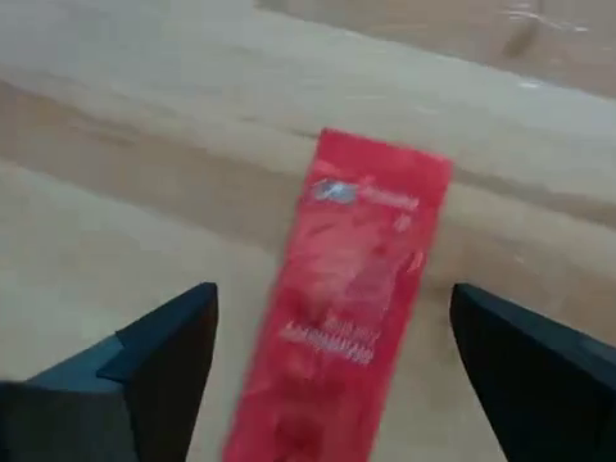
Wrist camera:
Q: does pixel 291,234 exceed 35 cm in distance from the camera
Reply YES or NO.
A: NO.
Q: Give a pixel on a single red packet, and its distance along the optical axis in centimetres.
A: 342,302, 14 cm
